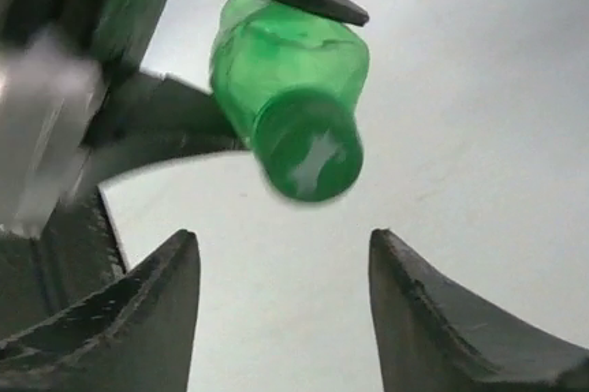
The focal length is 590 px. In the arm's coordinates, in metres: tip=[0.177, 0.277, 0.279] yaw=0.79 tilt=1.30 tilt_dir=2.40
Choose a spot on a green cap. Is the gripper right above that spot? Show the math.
Green cap: pixel (306, 141)
Going straight down, the gripper lands at: (359, 357)
Gap right in the image ~ 0.006 m, after correcting for the viewing angle (in raw pixels, the point is left of the landing spot)
Gap up in the image ~ 0.029 m
Image right, in the arm's axes = (cos(yaw), sin(yaw)) = (cos(0.79), sin(0.79)) = (0.704, 0.710)
Image up, in the arm's axes = (-sin(yaw), cos(yaw)) = (-0.710, 0.704)
Move = gap right * image right + gap up * image up = 0.006 * (0.704, 0.710) + 0.029 * (-0.710, 0.704) = (-0.016, 0.025) m
Target = tip + move = (0.177, 0.277) + (-0.016, 0.025) = (0.161, 0.302) m
Length of the move = sqrt((-0.016)**2 + 0.025**2) = 0.030 m
Lined up (within 0.02 m)? 0.030 >= 0.02, so no
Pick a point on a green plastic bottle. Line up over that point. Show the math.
Green plastic bottle: pixel (290, 56)
Going straight down, the gripper lands at: (359, 357)
Gap right in the image ~ -0.001 m
Gap up in the image ~ 0.071 m
Image right, in the arm's axes = (cos(yaw), sin(yaw)) = (cos(0.79), sin(0.79)) = (0.704, 0.710)
Image up, in the arm's axes = (-sin(yaw), cos(yaw)) = (-0.710, 0.704)
Move = gap right * image right + gap up * image up = -0.001 * (0.704, 0.710) + 0.071 * (-0.710, 0.704) = (-0.051, 0.049) m
Target = tip + move = (0.177, 0.277) + (-0.051, 0.049) = (0.126, 0.326) m
Length of the move = sqrt((-0.051)**2 + 0.049**2) = 0.071 m
Already lined up (within 0.02 m)? 0.071 >= 0.02, so no
